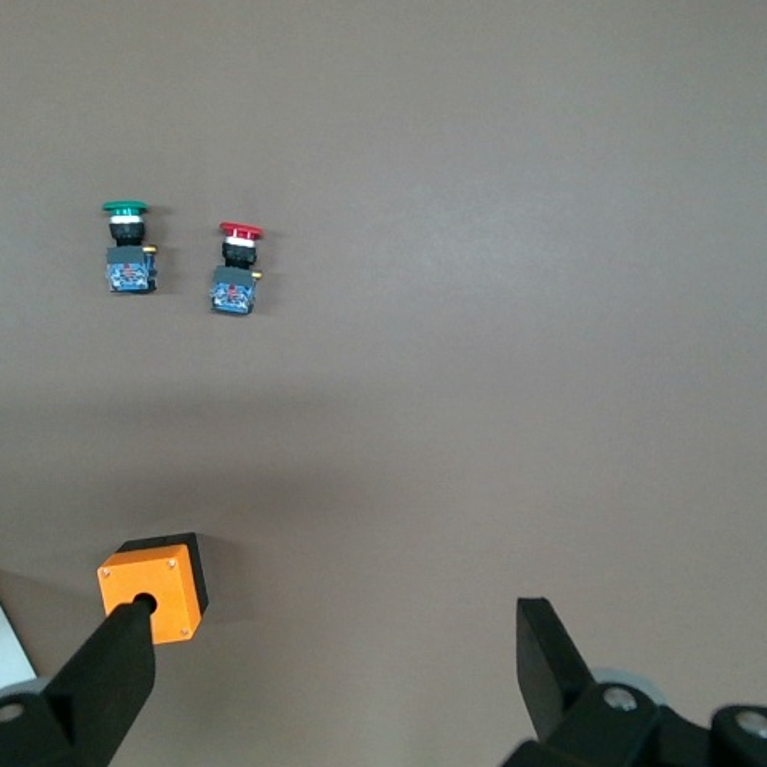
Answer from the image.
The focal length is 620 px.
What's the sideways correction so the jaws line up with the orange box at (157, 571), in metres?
Left: 0.179 metres
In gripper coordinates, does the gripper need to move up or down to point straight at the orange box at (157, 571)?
Down
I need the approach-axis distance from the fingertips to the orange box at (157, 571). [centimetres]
36.8 centimetres
